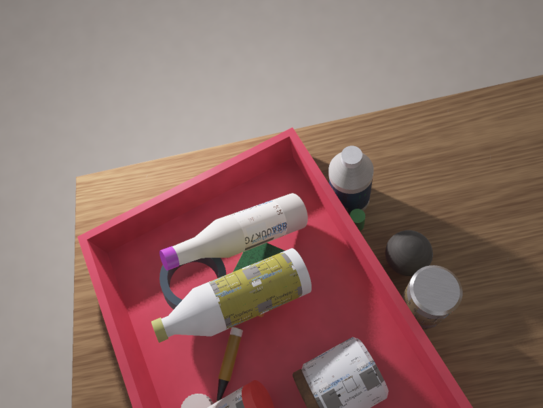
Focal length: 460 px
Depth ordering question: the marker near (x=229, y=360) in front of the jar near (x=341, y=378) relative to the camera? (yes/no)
no

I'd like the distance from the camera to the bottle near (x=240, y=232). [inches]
roughly 26.3 inches

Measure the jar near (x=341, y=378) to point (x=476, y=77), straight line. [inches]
roughly 66.0 inches

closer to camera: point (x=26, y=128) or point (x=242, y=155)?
point (x=242, y=155)

